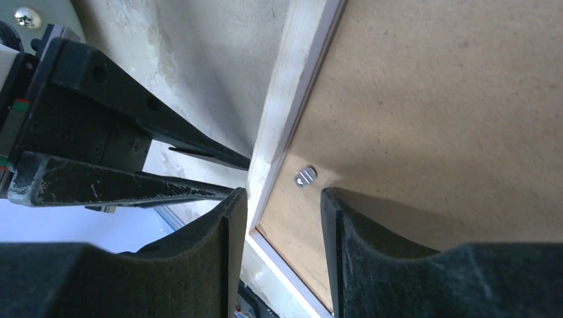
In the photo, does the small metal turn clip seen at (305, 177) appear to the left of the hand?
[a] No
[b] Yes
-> [a]
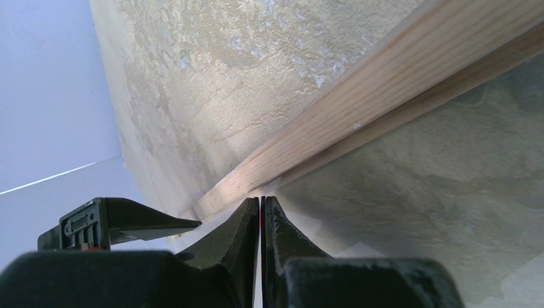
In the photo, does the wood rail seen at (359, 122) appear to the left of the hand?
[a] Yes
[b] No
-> [b]
